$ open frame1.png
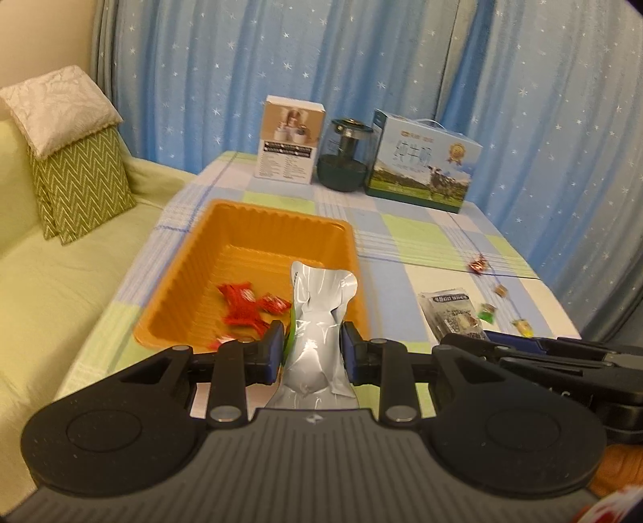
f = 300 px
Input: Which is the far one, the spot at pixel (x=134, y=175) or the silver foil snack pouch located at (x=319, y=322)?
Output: the spot at pixel (x=134, y=175)
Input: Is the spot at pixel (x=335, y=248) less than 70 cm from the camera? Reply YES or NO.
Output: YES
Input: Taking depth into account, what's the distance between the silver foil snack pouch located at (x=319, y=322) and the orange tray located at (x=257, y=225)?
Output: approximately 31.5 cm
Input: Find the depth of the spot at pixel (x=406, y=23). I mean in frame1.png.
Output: approximately 70.7 cm
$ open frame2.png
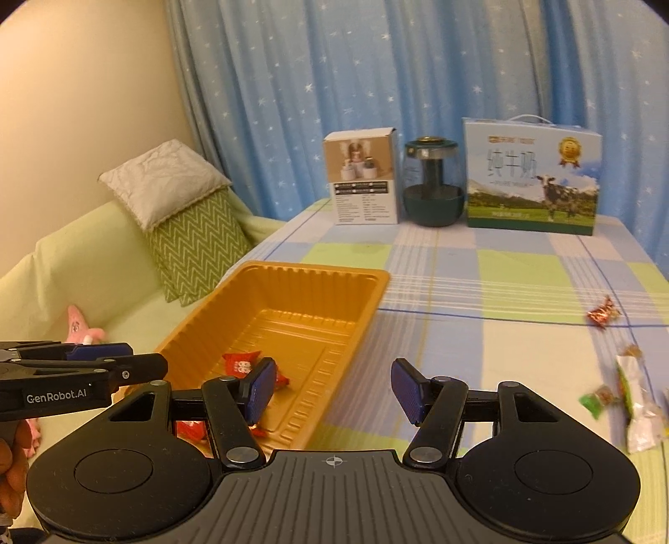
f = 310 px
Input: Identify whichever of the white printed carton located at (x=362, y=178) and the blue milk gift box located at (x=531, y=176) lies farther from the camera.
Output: the white printed carton
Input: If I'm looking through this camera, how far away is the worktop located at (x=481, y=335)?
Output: approximately 33.3 cm
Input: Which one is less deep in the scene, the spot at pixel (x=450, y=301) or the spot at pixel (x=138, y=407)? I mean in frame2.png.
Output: the spot at pixel (x=138, y=407)
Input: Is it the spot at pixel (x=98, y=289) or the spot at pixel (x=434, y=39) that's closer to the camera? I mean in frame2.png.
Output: the spot at pixel (x=434, y=39)
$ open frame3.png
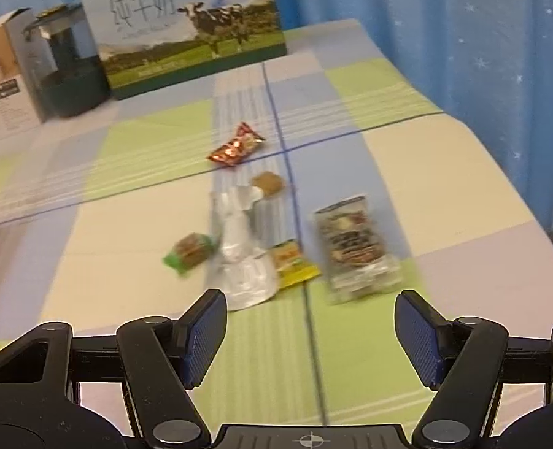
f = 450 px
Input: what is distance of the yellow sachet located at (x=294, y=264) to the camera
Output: approximately 31.2 cm
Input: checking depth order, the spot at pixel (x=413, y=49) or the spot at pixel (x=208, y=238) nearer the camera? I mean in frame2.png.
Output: the spot at pixel (x=413, y=49)
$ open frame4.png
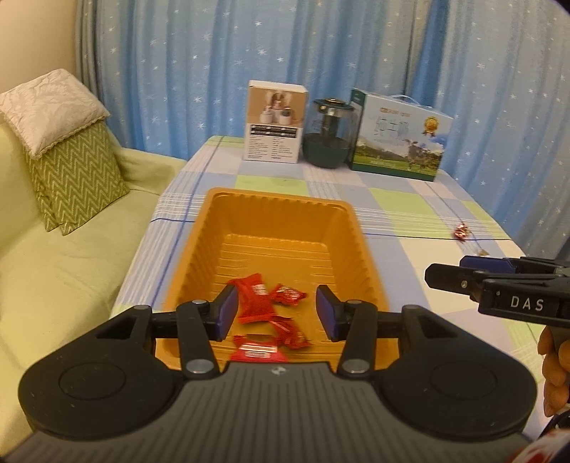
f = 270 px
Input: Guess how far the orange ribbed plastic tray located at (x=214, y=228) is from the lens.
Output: approximately 35.5 cm
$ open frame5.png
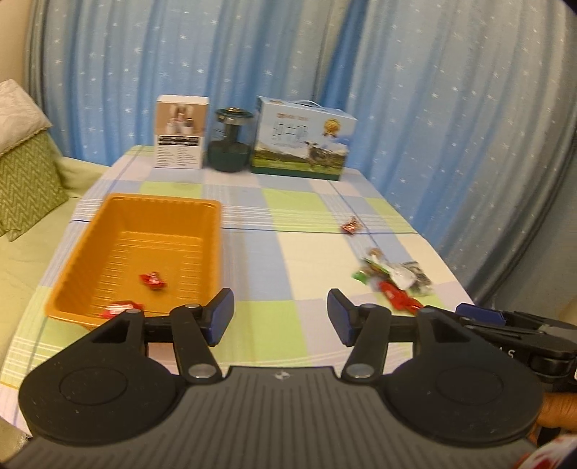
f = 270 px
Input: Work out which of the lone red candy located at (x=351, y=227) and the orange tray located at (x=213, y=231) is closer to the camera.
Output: the orange tray
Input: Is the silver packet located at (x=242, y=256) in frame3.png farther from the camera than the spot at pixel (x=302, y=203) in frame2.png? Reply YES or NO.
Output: NO
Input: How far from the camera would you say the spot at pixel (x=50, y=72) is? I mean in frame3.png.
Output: approximately 66.0 cm
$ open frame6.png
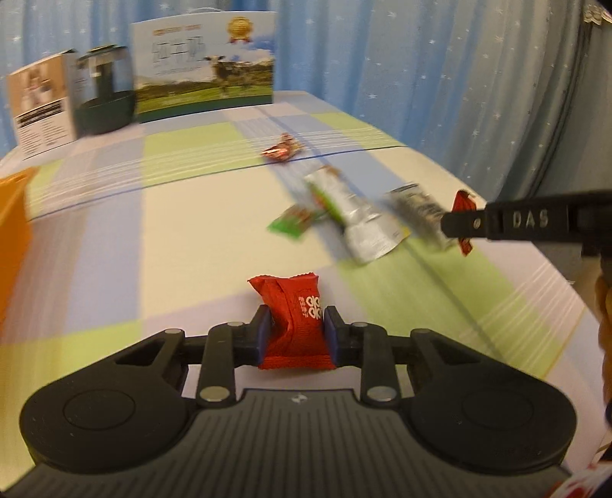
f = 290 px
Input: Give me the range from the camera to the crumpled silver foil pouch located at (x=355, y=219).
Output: approximately 22.9 cm
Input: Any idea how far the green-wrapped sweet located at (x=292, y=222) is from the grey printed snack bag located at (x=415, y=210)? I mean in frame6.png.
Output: approximately 11.4 cm
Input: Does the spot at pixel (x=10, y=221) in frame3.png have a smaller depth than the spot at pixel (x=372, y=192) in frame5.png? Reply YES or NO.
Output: YES
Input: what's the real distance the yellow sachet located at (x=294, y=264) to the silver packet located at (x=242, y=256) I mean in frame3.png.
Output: approximately 3.8 cm
